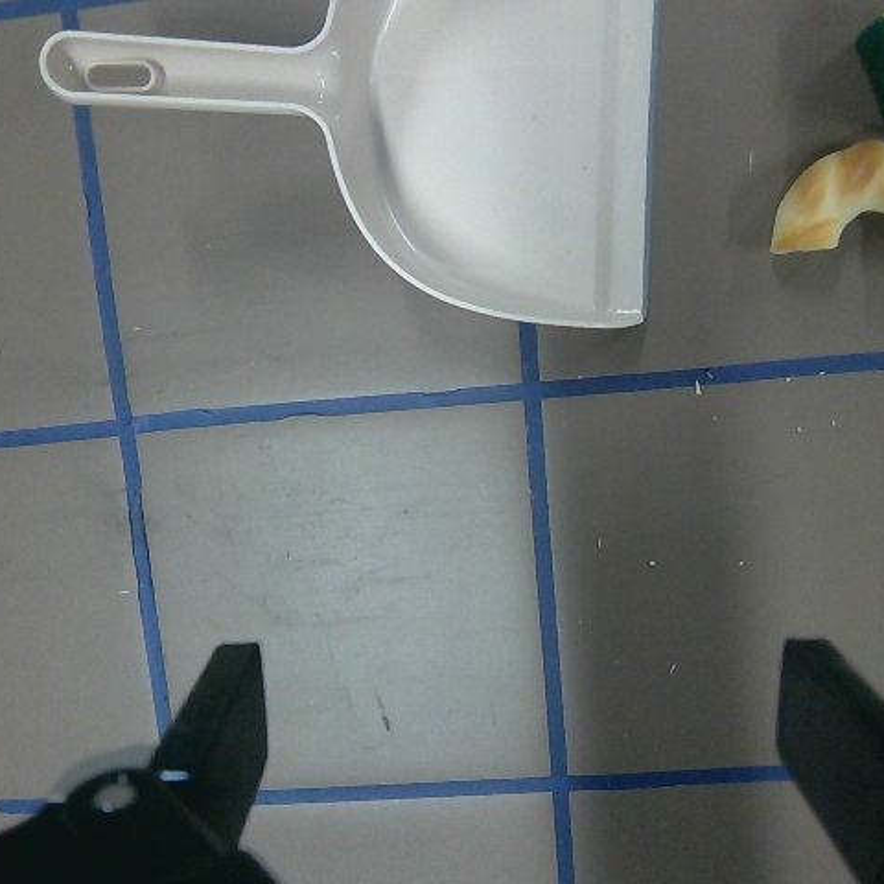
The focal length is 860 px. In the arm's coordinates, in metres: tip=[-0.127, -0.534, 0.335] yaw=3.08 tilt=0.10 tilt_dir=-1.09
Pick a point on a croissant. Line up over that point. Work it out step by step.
Croissant: at (873, 175)
Where the gripper would land: (525, 436)
Offset right in the picture ≈ 0.176 m
Offset up in the picture ≈ 0.133 m
Picture right, in the arm's axes = (cos(yaw), sin(yaw)) = (cos(3.08), sin(3.08)) = (-0.998, 0.062)
Picture up, in the arm's axes = (-sin(yaw), cos(yaw)) = (-0.062, -0.998)
Move = offset right * picture right + offset up * picture up = 0.176 * (-0.998, 0.062) + 0.133 * (-0.062, -0.998) = (-0.184, -0.122) m
New position = tip + move = (-0.127, -0.534) + (-0.184, -0.122) = (-0.311, -0.656) m
Length of the move = sqrt((-0.184)^2 + (-0.122)^2) = 0.221 m
Lined up already (within 0.02 m)? 0.221 >= 0.02, so no
